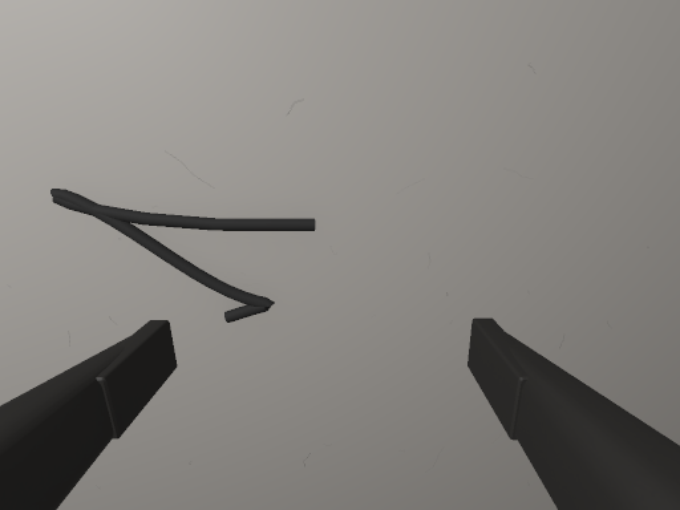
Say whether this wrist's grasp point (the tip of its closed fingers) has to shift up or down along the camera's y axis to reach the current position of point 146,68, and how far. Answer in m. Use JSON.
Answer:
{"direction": "up", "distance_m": 0.121}

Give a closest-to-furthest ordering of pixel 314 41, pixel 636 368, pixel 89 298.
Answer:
1. pixel 314 41
2. pixel 89 298
3. pixel 636 368

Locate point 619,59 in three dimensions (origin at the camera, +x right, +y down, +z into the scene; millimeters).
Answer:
(138, -97, 163)

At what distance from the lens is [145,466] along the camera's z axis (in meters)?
0.220

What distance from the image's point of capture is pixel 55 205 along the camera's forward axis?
17.4 cm

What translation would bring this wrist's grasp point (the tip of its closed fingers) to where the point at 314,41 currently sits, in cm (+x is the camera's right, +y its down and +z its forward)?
(-0.5, -13.3, 4.0)

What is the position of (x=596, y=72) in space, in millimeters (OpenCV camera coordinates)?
(128, -91, 165)

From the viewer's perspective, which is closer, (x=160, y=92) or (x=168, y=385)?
(x=160, y=92)

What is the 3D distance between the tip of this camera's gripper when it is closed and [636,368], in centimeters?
22.1

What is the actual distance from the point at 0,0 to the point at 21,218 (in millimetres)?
101

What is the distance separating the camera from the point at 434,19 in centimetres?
15.7

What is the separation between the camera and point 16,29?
15.3 cm

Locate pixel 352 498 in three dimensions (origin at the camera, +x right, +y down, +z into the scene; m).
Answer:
(0.009, 0.171, 0.232)

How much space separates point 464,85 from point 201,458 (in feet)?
0.900

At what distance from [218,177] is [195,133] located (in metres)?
0.023

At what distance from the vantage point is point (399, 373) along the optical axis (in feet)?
0.679

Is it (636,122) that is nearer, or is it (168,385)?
(636,122)

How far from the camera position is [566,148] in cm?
17.4

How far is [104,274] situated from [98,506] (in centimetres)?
17.2

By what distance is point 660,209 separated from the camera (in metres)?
0.184

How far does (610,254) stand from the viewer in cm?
19.0

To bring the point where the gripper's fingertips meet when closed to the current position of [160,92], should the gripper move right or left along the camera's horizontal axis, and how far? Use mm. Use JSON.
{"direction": "left", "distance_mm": 81}

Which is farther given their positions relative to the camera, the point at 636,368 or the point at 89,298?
the point at 636,368

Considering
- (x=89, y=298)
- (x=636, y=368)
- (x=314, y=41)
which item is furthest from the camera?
(x=636, y=368)

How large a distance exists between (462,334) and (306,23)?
7.36 inches

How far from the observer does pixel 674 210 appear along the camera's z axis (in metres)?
0.184

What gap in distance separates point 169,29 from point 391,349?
0.668 ft
